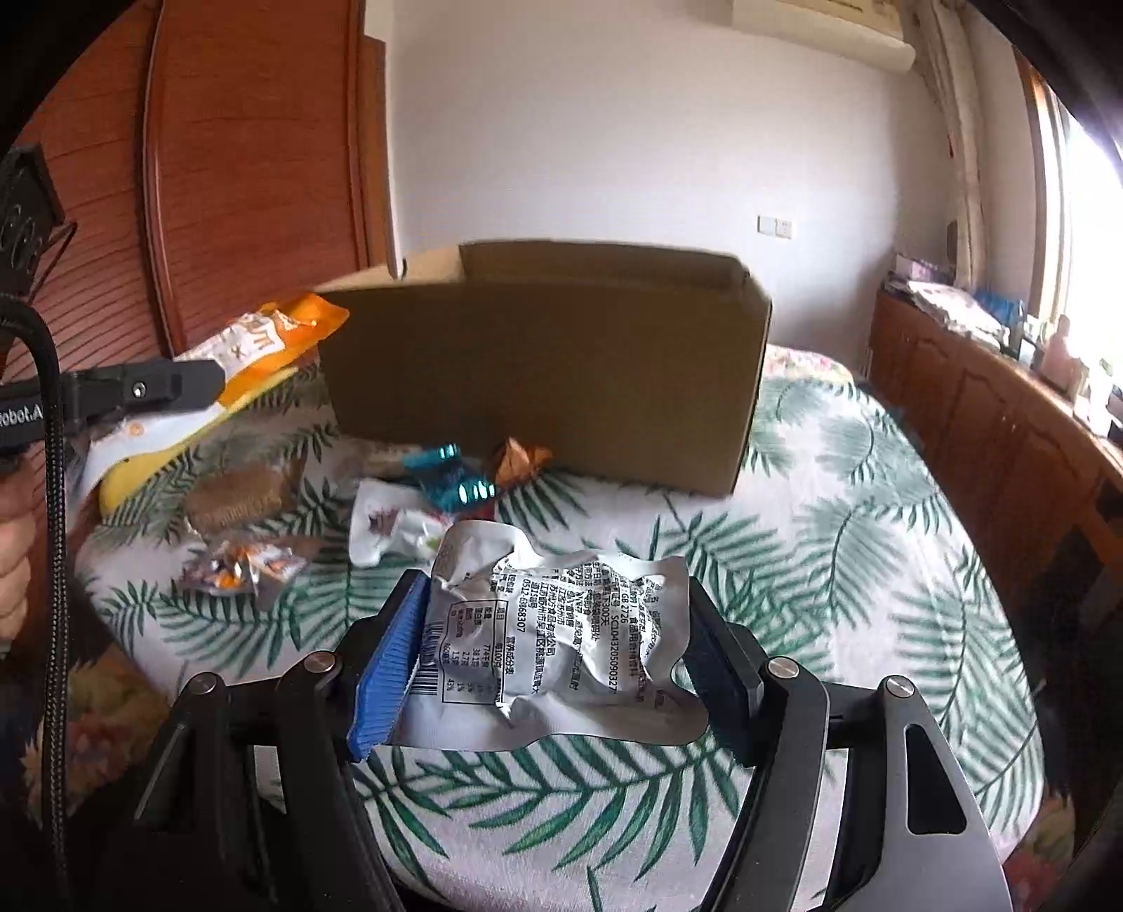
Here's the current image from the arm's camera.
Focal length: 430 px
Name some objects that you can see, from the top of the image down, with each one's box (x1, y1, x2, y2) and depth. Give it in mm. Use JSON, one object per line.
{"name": "brown cardboard box", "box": [317, 241, 771, 496], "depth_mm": 219}
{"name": "orange candy wrapper", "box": [493, 437, 553, 490], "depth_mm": 244}
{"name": "brown snack packet", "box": [185, 458, 305, 537], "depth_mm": 232}
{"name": "white candy packet", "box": [348, 479, 453, 568], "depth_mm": 223}
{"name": "white candy packet", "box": [390, 521, 708, 751], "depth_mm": 89}

